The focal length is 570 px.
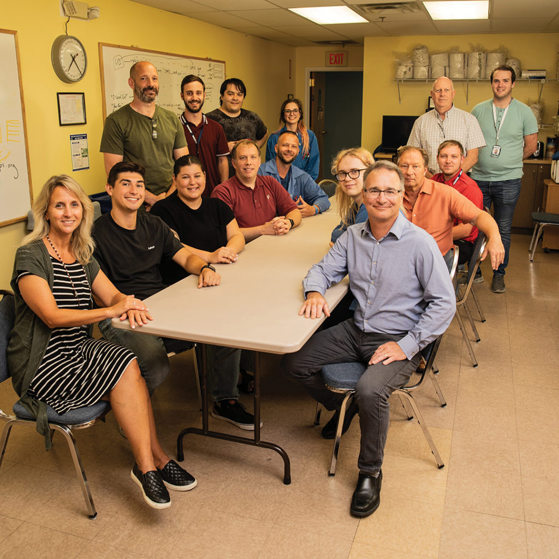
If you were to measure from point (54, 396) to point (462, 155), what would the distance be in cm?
298

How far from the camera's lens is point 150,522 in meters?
2.10

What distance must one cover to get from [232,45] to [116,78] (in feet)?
8.61

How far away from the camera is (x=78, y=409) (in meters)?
2.04

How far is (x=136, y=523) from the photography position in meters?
2.10

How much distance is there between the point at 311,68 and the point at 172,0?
444 cm

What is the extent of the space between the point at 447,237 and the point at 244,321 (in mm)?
1654

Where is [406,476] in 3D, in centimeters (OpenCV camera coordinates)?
(53, 82, 237)

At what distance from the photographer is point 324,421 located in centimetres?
280

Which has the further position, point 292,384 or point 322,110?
point 322,110

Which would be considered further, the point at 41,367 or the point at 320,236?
the point at 320,236

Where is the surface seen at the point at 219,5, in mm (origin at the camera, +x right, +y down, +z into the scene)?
(-557, -2532, 5242)

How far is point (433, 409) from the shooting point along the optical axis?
9.50 feet

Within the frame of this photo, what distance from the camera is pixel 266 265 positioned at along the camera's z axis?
280 cm

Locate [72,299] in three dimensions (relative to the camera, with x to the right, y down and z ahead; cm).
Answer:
(-81, 8, 222)

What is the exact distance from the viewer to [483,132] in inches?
194

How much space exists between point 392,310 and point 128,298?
1057 millimetres

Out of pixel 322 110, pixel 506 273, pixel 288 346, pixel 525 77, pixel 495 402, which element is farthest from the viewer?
pixel 322 110

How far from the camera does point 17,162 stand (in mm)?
3867

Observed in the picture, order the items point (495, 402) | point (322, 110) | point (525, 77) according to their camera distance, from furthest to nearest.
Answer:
point (322, 110) → point (525, 77) → point (495, 402)

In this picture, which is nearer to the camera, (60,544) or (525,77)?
(60,544)

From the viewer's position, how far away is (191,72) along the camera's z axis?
6.16 metres

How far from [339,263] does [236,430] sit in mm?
959
